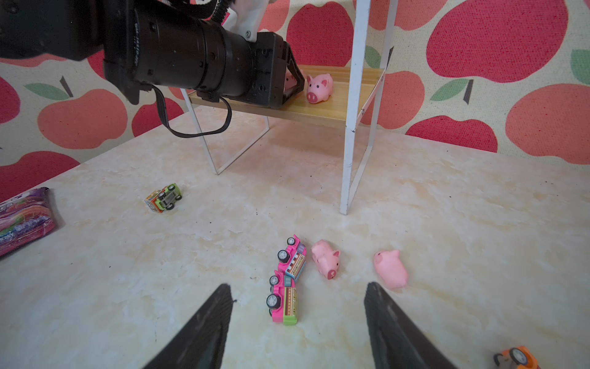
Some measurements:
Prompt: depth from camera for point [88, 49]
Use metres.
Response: 0.12

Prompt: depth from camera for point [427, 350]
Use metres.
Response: 0.06

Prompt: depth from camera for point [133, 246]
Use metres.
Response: 0.34

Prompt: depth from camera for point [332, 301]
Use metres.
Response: 0.25

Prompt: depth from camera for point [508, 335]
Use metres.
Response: 0.22

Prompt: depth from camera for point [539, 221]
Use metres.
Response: 0.31

